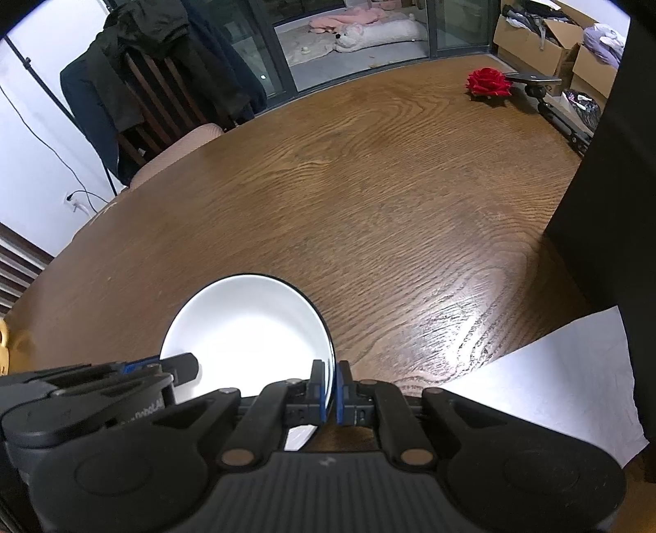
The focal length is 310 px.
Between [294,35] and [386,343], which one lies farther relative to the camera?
[294,35]

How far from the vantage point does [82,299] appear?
306 mm

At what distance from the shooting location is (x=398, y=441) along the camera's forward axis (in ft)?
0.206

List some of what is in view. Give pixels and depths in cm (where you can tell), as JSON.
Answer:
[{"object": "coat-draped chair", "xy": [164, 94], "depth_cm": 71.3}, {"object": "black box", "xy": [611, 197]}]

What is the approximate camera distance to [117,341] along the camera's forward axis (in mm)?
264

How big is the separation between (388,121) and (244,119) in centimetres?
78.9

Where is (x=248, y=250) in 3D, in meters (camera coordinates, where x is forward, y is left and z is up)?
(0.264, 0.072, 0.041)

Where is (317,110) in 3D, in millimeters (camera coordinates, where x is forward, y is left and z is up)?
(328, 14, 231)

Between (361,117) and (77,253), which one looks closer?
(361,117)

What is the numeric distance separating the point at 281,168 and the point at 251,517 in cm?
31.0

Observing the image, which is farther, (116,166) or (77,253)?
(116,166)

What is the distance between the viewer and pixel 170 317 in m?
0.258

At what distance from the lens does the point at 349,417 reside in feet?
0.317

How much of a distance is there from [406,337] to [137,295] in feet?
0.880

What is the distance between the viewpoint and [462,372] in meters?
0.188

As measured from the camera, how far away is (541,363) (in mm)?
174

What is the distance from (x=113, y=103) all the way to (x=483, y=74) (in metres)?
0.964

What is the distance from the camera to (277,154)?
30.8cm
